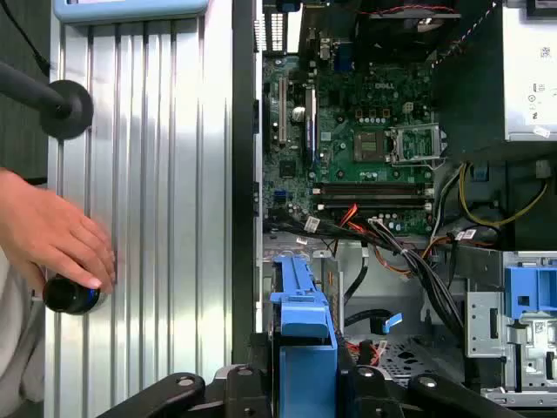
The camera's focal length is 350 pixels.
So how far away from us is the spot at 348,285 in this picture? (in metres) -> That's 0.479 m.
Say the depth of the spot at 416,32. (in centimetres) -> Roughly 36.9 cm from the viewpoint.
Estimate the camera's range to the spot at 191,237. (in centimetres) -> The camera is 47.9 cm from the spot at 191,237.
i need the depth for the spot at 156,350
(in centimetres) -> About 47.8 cm.
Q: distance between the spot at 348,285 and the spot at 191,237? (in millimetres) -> About 227 mm apart.
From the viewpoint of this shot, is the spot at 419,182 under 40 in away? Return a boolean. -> true
